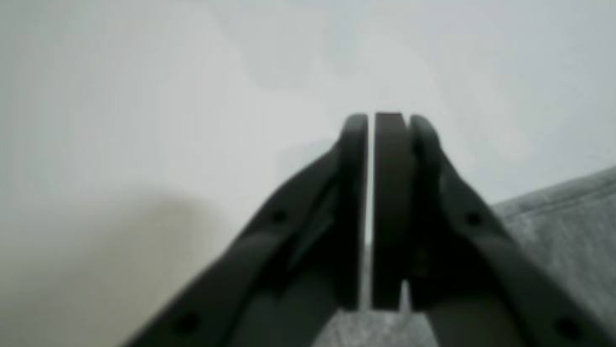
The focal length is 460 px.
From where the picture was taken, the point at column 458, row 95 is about 18.4 cm away.
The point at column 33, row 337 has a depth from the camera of 21.7 cm.
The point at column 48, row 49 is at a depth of 26.3 cm.
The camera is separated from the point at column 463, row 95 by 18.2 cm.
